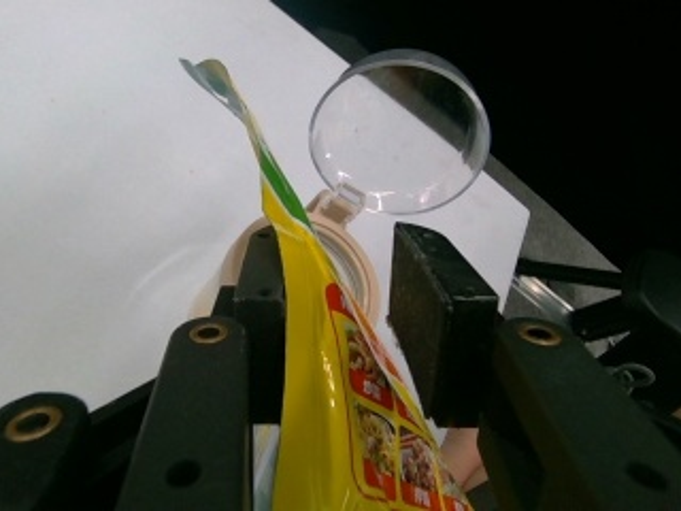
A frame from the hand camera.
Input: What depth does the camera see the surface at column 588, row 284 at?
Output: Relative to the camera, the surface at column 588, row 284 sits at a depth of 140.9 centimeters.
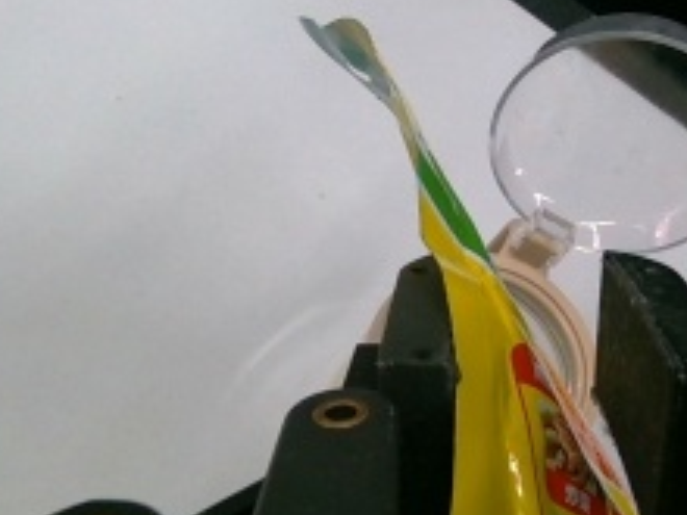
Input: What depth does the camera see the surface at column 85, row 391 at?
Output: Relative to the camera, the surface at column 85, row 391 sits at a depth of 27.8 centimeters.
